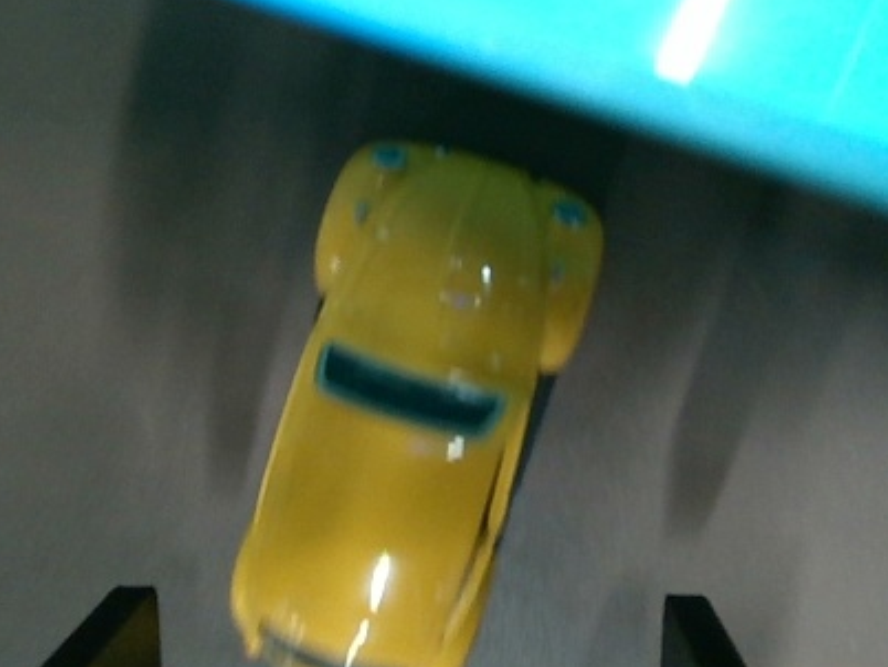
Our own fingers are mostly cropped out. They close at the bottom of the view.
<question>How far away from the fingertips is the car?</question>
<answer>Distance from the fingertips to the car: 4.3cm.</answer>
